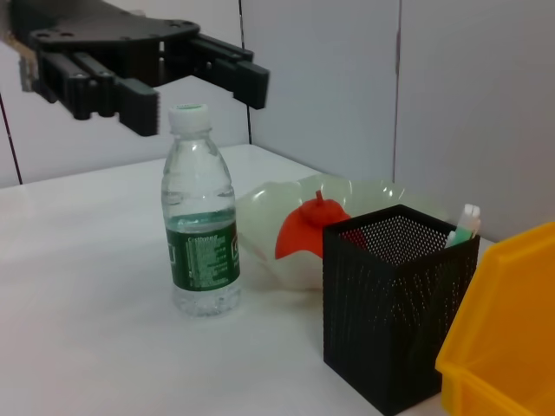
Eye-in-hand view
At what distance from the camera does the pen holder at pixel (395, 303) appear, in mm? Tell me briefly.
I'd say 303 millimeters.

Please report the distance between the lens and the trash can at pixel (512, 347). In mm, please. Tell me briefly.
I'd estimate 309 millimeters.

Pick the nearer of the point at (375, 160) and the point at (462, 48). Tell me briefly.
Looks like the point at (462, 48).

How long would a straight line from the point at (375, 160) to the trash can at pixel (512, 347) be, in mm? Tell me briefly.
419 millimeters

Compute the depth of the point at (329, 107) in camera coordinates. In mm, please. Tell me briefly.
Approximately 762 millimeters.

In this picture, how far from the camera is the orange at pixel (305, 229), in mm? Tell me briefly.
I'd estimate 488 millimeters.

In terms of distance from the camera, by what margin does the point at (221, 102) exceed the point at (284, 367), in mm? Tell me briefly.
Estimated 563 millimeters.

